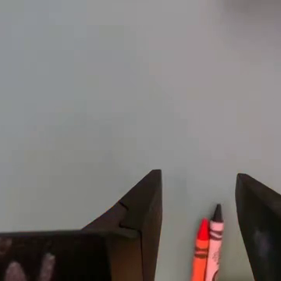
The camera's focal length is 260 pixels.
Query: Along the direction of approach, how far does the orange crayon located at (x=202, y=249) lie ahead of the tips in centimetres?
Result: ~3.0 centimeters
Query: fingers -> the pale crayon located at (x=216, y=233): lateral, vertical, depth in centimetres?
Result: Right 1.4 centimeters / down 5.5 centimeters / forward 3.4 centimeters
Query: I'm trying to aim at the orange crayon located at (x=202, y=249) — tell me the sideways and up/down shift. Report lengths in centimetres.
Result: Right 0.5 centimeters / down 6.4 centimeters
